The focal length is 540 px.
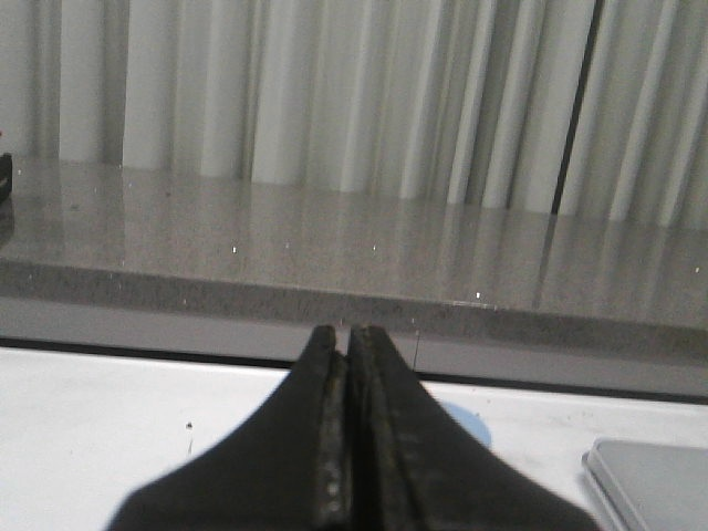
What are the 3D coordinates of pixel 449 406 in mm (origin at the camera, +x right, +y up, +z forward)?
(73, -127, 418)

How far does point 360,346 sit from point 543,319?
0.52m

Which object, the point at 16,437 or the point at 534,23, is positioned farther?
the point at 534,23

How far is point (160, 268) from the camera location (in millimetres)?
587

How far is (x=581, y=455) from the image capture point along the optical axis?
0.51 m

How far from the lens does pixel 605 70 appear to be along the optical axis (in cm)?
115.5

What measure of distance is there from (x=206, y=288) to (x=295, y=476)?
20.91 inches

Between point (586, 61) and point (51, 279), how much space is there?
3.530 ft

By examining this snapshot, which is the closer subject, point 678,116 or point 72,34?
point 72,34

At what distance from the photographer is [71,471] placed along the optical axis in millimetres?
410

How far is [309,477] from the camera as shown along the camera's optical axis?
2.50 inches

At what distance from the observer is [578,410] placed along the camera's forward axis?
0.58 metres

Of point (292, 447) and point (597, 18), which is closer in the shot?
point (292, 447)

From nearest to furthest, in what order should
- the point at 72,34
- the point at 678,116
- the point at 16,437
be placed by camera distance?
the point at 16,437, the point at 72,34, the point at 678,116

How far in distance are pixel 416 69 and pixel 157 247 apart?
2.335 feet

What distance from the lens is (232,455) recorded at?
6.9cm

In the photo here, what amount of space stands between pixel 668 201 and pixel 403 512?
4.464 ft

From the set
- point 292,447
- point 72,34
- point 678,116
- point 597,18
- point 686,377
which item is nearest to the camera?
point 292,447

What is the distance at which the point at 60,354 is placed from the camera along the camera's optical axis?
0.58 metres

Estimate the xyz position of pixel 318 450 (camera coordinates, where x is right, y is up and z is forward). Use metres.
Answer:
(-0.005, -0.027, 0.071)

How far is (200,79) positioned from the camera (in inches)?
43.78

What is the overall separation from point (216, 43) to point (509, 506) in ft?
3.76

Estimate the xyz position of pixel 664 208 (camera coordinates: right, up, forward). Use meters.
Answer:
(0.698, 0.073, 1.233)
